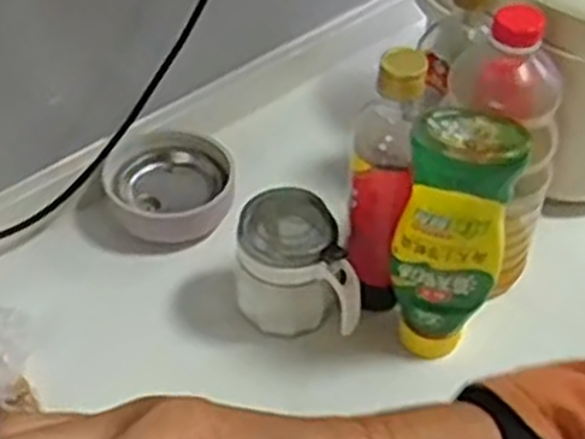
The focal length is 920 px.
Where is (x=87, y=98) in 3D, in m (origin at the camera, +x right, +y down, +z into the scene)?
(-0.191, -0.113, 0.862)

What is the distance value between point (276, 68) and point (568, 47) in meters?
0.386

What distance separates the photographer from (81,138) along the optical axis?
0.869 metres

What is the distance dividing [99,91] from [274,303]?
270 millimetres

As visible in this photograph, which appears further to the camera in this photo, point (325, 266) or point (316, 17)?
point (316, 17)

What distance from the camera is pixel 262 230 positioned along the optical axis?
2.418 feet

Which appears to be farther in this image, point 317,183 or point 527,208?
point 317,183

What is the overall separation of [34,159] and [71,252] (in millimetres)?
91

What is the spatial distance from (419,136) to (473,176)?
45mm

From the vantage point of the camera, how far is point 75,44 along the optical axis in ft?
2.741

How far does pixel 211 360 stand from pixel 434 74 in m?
0.313

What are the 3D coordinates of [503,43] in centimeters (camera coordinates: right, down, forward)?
(15.3, -12.8, 67.1)

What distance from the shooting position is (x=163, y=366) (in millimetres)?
766

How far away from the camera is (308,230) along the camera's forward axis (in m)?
0.772

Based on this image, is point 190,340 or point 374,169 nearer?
point 374,169

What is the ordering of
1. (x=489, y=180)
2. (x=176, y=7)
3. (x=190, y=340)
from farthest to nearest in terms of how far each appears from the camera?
(x=176, y=7) → (x=190, y=340) → (x=489, y=180)

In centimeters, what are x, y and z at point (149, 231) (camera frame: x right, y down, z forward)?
(-13.1, 1.1, 84.8)

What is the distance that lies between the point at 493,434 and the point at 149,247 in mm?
559

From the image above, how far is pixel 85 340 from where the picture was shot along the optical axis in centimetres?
77.8

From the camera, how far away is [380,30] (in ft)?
3.344

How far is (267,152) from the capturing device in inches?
38.41

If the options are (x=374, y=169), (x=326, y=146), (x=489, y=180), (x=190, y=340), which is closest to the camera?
(x=489, y=180)

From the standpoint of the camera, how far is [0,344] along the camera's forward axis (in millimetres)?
703
